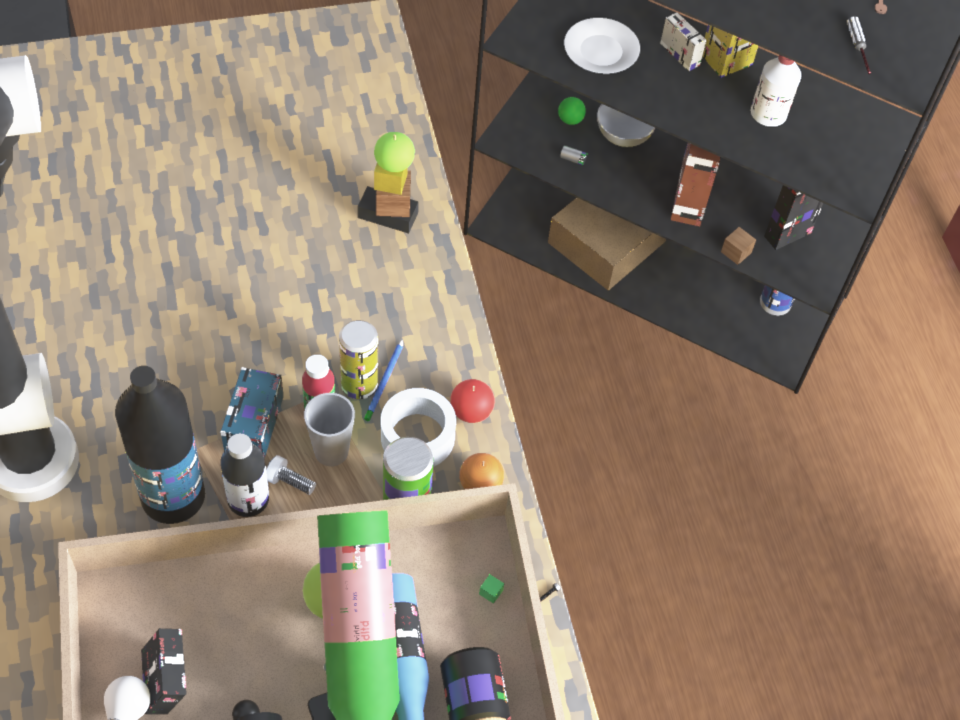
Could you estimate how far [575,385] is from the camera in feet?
10.107

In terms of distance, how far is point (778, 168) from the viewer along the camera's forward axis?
2.670 metres

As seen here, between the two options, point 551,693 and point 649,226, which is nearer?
point 551,693

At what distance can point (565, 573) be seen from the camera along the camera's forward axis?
2850 millimetres

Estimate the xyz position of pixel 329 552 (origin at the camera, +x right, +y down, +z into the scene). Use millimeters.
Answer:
(-184, 235, 1795)

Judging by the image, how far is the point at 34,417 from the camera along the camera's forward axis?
1.856m

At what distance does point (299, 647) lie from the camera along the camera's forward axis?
75.22 inches

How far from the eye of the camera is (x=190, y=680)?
1878 mm

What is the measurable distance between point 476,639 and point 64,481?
0.601 metres

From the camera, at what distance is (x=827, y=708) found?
2.735 m

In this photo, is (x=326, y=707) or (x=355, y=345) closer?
(x=326, y=707)

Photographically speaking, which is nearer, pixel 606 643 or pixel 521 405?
pixel 606 643

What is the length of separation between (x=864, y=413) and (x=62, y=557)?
1809 millimetres

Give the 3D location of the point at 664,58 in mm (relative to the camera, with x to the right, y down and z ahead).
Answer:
(351, -574, 2801)

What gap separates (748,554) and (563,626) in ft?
3.387

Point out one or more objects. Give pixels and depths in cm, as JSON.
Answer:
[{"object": "cup", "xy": [330, 420], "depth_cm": 204.5}]

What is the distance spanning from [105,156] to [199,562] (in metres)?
0.730

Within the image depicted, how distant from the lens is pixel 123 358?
213.2 cm
